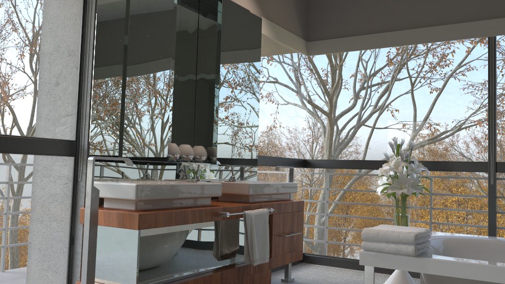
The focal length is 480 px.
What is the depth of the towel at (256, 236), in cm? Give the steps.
Opposite edges: (256, 209), (256, 264)
True size ~ 37.2 cm
Size in pixels = 264 - 209 = 55 px
Depth = focal length * true size / size in pixels = 480 * 37.2 / 55 = 324.7 cm
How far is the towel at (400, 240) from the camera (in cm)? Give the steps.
Opposite edges: (361, 236), (430, 243)
True size ~ 40.1 cm
Size in pixels = sqrt((430 - 361)**2 + (243 - 236)**2) = 69 px
Depth = focal length * true size / size in pixels = 480 * 40.1 / 69 = 279.0 cm
